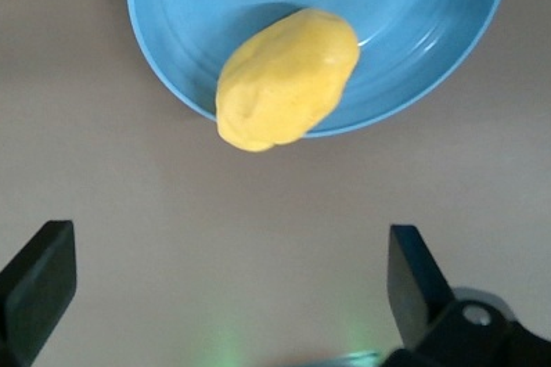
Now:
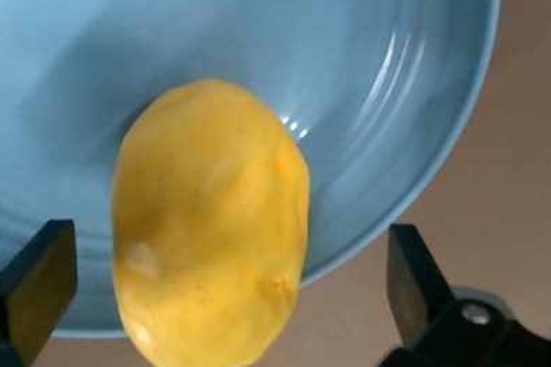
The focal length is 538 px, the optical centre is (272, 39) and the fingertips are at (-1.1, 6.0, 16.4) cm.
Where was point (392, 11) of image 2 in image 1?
[434, 5]
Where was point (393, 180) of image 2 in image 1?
[393, 97]
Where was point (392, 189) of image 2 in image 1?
[390, 101]
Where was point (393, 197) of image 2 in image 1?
[387, 107]
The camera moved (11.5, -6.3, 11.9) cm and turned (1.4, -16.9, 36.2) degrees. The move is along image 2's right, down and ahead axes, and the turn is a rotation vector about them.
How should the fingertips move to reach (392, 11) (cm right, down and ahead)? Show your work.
In image 1: (434, 5)
Lens distortion: small
Corrected for the turn = (434, 5) rotated by (-1.4, 16.9, -36.2) degrees = (560, -140)
Disparity in x = 560 - 392 = 168 px
Pixels from centre = 560 - 272 = 288 px
Depth = (focal length × move right - pixels from centre × move ahead) / disparity = (538 × 11.5 - 288 × 11.9) / 168 = (6187 - 3427.2) / 168 = 2759.8 / 168 = 16.4 cm
Right of the camera = (x - centre x) × depth / focal length = (392 - 272) × 16.4 / 538 = 3.7 cm
Down from the camera = (y - centre y) × depth / focal length = (11 - 39) × 16.4 / 538 = -0.9 cm
Offset = (right, down, depth) - fingertips = (3.7, -0.9, 16.4) - (-1.1, 6.0, 16.4) = (4.8, -6.9, 0.0) cm
Between the fingers? no
